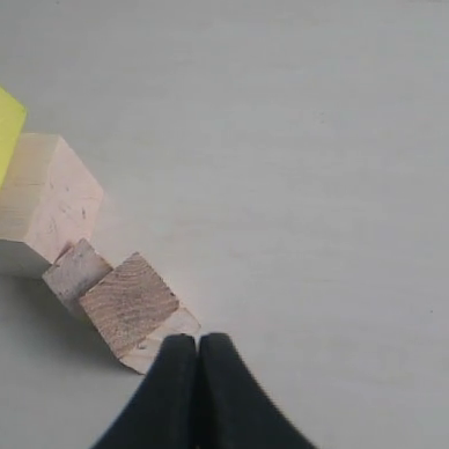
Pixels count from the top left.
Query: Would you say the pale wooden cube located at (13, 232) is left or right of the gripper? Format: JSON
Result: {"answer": "left"}
